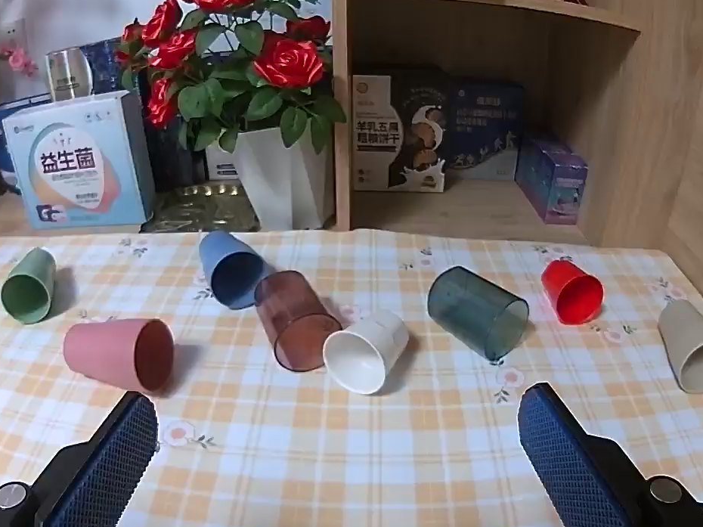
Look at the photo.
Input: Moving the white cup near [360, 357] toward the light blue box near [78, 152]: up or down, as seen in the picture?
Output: up
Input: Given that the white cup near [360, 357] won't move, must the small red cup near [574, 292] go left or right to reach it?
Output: left
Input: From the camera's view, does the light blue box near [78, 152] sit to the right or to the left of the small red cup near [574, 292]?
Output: left
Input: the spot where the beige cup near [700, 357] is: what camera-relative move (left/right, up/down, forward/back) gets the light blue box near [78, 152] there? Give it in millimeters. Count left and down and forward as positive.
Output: (-871, +309, -311)
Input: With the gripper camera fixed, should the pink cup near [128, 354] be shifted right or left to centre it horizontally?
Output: right
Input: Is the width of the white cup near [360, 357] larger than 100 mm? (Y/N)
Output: N
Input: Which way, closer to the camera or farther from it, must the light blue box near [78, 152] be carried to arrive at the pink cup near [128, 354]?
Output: closer
